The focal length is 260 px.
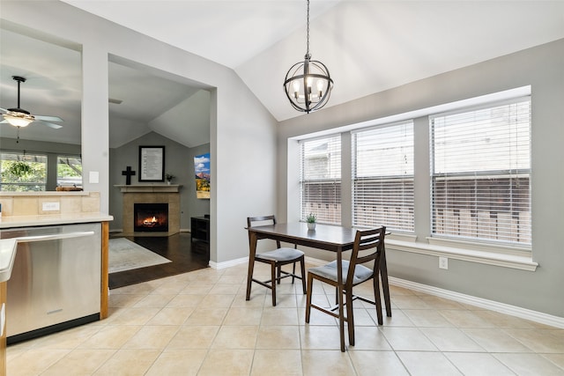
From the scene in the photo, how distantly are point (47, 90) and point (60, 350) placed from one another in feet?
15.6

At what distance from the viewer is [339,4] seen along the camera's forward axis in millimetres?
2676

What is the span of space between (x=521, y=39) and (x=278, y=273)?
129 inches

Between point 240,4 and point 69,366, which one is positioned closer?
point 69,366

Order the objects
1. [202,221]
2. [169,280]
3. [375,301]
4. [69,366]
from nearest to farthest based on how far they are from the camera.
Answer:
[69,366]
[375,301]
[169,280]
[202,221]

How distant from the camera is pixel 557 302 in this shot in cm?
217

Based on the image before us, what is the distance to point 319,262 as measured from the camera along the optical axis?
401cm

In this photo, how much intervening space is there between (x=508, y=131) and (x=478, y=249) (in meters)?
1.23

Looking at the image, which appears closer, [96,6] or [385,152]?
[96,6]

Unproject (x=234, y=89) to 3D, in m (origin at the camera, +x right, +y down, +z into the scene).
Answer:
(-0.74, -1.55, 4.05)

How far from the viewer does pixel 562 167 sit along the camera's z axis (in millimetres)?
2141

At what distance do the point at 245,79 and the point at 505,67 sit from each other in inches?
127

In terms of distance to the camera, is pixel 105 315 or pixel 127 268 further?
pixel 127 268

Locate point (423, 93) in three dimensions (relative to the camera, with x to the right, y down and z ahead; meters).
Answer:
(1.60, -1.07, 2.92)

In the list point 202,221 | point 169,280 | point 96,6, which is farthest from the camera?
point 202,221

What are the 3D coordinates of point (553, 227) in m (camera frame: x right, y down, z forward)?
(2.31, 0.34, 2.19)

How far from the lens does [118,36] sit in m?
2.91

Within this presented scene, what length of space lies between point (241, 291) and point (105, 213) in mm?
1675

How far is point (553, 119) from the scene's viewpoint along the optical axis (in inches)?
85.7

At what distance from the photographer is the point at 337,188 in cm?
409

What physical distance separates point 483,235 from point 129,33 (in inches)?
178

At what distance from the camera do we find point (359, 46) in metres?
2.92

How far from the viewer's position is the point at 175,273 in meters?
3.61
